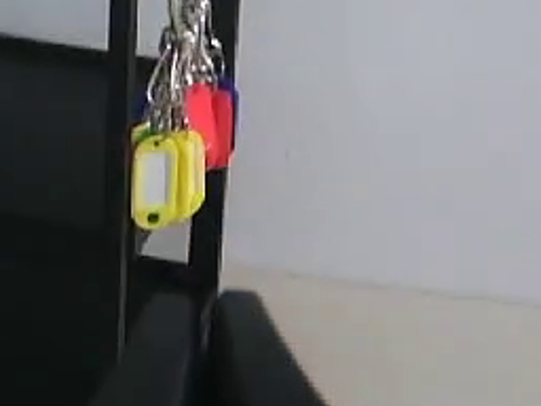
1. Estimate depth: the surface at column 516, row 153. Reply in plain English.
I'd estimate 29.4 inches.
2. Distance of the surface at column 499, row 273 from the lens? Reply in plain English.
It's roughly 31.4 inches from the lens.
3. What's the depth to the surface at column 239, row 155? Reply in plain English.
Depth: 30.3 inches.
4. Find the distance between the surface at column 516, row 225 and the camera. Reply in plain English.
30.5 inches or so.
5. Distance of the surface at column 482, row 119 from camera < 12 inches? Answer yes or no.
no
